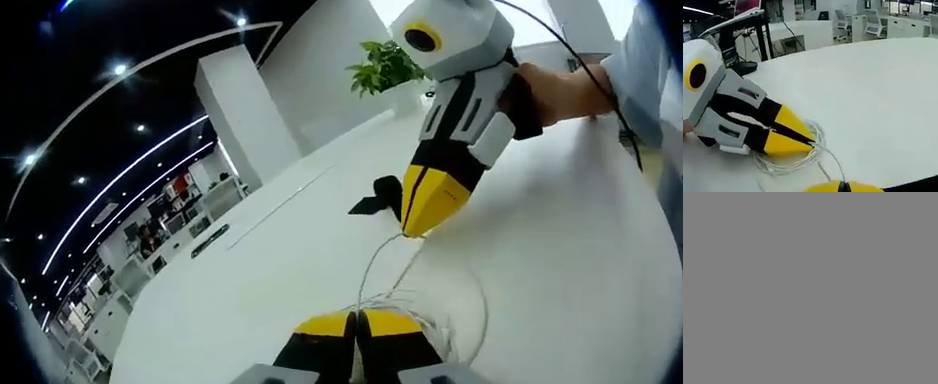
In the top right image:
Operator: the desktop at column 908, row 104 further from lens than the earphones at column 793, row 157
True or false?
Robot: true
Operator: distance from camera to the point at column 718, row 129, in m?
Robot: ~0.156 meters
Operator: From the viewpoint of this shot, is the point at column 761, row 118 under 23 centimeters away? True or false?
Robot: true
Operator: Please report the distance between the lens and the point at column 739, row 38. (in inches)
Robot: ~68.2 inches
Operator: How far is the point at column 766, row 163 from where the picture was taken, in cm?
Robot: ~17.1 centimeters
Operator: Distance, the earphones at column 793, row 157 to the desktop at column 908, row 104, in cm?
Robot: ~18.5 centimeters
